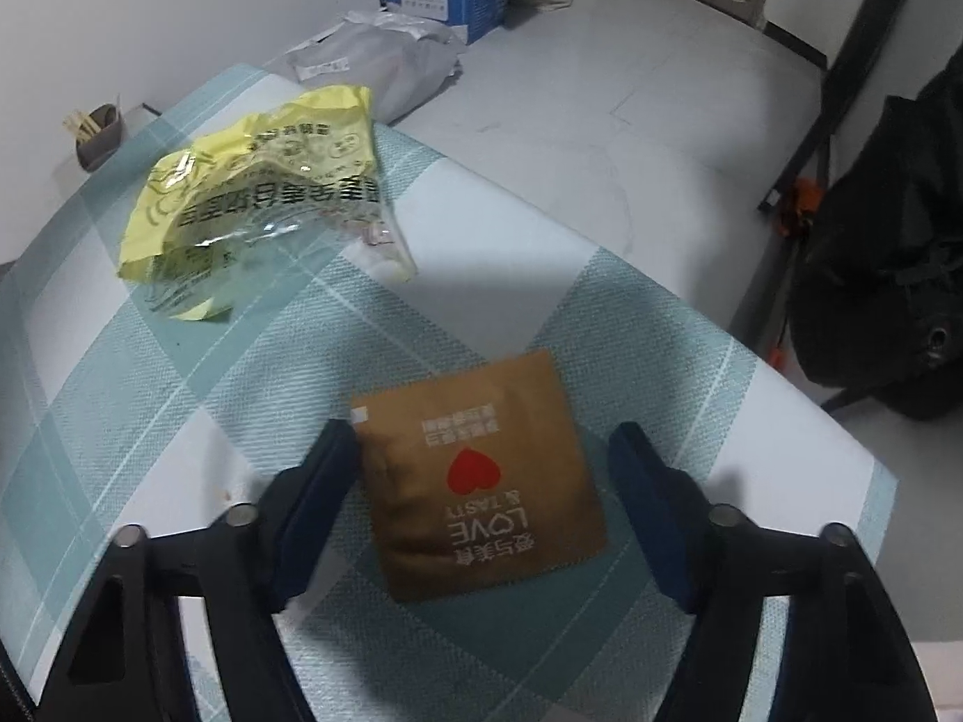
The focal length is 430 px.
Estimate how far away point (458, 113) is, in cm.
84.3
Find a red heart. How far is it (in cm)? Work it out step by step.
Location: (481, 483)
Edges: (450, 465), (497, 484)
Apparent span = √((497 - 450)² + (484 - 465)²) = 51 px
Real span ≈ 1.4 cm
Depth = focal length · real span / apparent span = 430 · 1.4 / 51 = 11.8 cm
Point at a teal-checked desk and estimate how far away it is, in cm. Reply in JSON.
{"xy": [126, 389], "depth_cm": 12.1}
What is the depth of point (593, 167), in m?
0.776
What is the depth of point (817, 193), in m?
0.676
